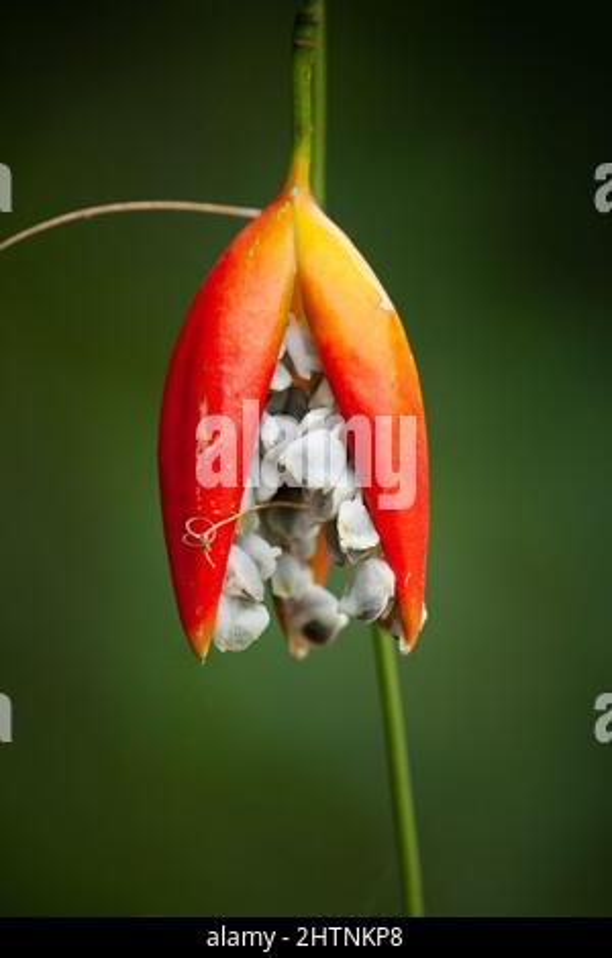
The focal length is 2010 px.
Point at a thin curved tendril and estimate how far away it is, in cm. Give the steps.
Position in the image: (235, 516)
Endpoints: (182, 541), (302, 502)
Apparent size = √((302 − 182)² + (541 − 502)²) = 126 px
Real size ≈ 1.6 cm
Depth = focal length × real size / apparent size = 2010 × 1.6 / 126 = 25.5 cm
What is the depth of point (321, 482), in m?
0.25
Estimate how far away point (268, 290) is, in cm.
25.4
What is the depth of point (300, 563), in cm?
28.3
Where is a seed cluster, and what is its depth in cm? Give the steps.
Position in the image: (300, 520)
Endpoints: (300, 325), (300, 655)
Apparent size = 655 − 325 = 330 px
Real size ≈ 4.3 cm
Depth = focal length × real size / apparent size = 2010 × 4.3 / 330 = 26.2 cm
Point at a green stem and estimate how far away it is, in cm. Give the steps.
Position in the image: (398, 771)
Endpoints: (382, 628), (415, 916)
Apparent size = √((415 − 382)² + (916 − 628)²) = 290 px
Real size ≈ 4.2 cm
Depth = focal length × real size / apparent size = 2010 × 4.2 / 290 = 29.1 cm
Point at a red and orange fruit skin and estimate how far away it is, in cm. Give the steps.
Position in the image: (221, 390)
Endpoints: (196, 655), (282, 194)
Apparent size = √((282 − 196)² + (655 − 194)²) = 469 px
Real size ≈ 5.9 cm
Depth = focal length × real size / apparent size = 2010 × 5.9 / 469 = 25.3 cm
